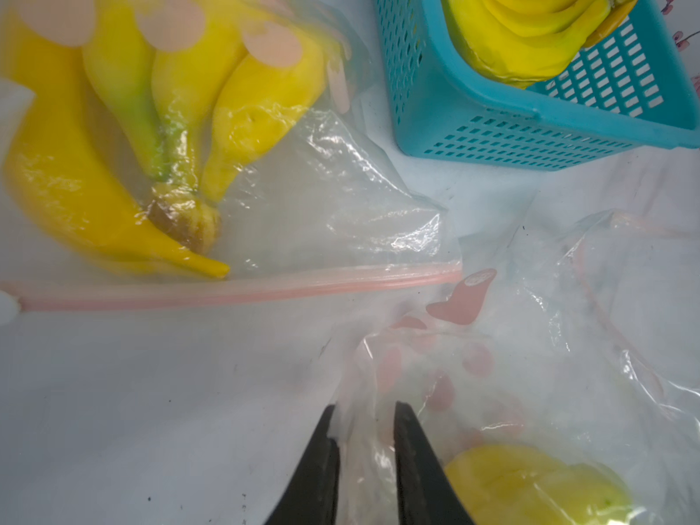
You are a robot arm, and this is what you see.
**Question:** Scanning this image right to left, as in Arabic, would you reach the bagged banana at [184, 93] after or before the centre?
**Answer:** after

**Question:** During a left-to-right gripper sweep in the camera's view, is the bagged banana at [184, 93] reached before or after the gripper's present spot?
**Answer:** before

